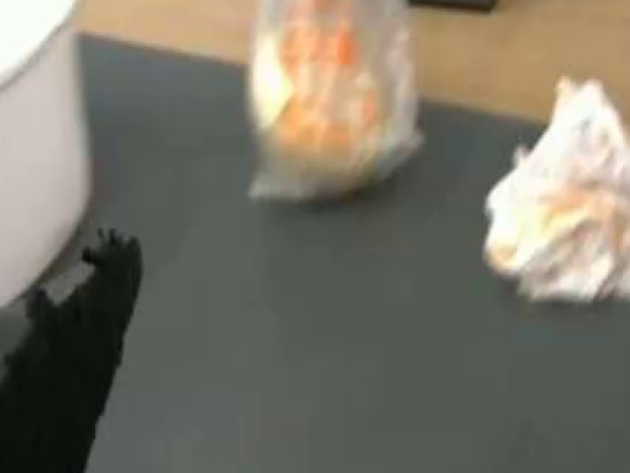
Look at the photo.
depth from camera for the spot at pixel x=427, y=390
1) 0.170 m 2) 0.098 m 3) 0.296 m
3) 0.296 m

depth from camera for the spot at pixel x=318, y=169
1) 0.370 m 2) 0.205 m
1) 0.370 m

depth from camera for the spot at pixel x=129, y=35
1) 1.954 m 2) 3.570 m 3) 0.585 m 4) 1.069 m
3) 0.585 m

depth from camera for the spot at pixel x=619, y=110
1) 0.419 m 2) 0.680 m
1) 0.419 m

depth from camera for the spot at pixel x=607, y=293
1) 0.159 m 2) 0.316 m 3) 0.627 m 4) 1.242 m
2) 0.316 m

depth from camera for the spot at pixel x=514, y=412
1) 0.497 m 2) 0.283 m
2) 0.283 m

